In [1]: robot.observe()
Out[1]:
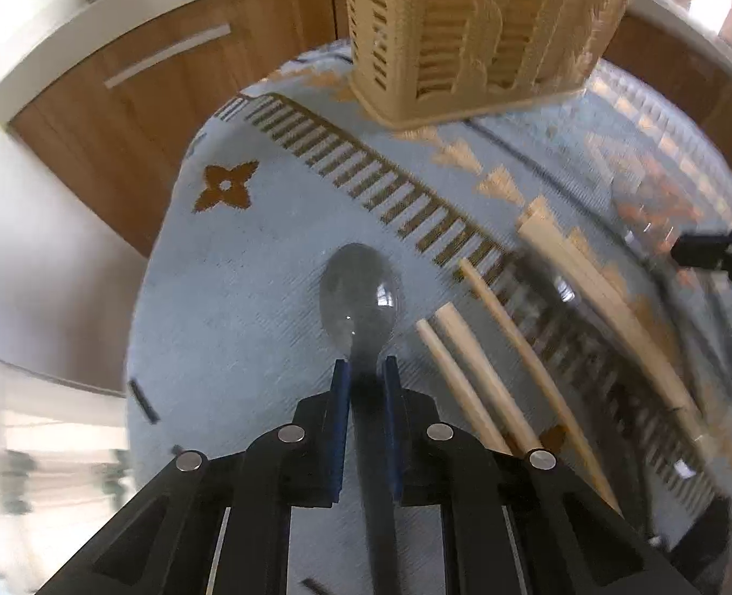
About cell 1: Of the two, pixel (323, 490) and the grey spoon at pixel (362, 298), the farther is the grey spoon at pixel (362, 298).
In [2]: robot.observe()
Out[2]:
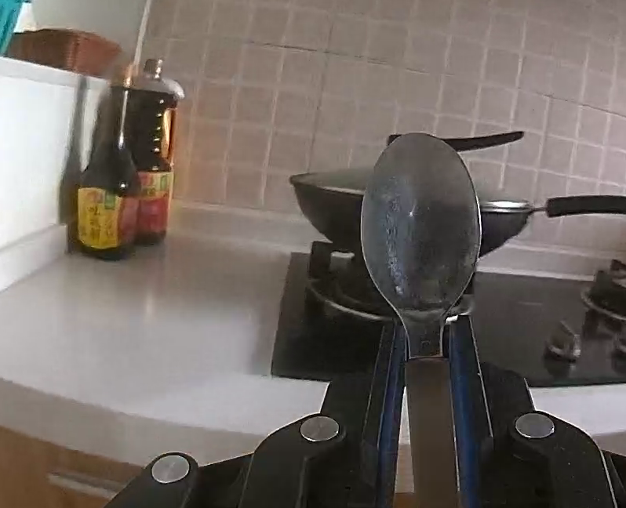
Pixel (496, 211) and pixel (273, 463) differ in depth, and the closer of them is pixel (273, 463).
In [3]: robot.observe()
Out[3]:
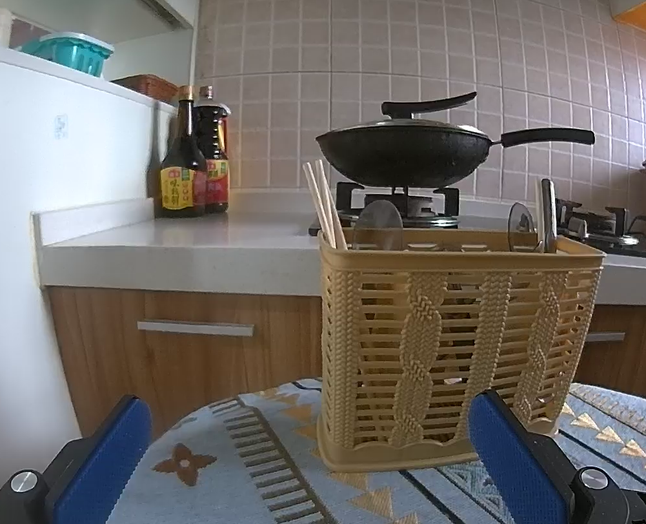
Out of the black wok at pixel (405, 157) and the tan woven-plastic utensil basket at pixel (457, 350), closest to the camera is the tan woven-plastic utensil basket.
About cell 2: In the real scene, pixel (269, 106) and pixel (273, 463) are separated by 33 in, point to point.
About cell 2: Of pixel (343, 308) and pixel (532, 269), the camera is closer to pixel (343, 308).
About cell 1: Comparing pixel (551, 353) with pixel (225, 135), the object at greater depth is pixel (225, 135).
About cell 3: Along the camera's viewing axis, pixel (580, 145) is 36 in out.
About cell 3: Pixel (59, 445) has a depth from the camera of 17 in.
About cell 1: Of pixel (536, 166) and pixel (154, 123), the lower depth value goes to pixel (536, 166).
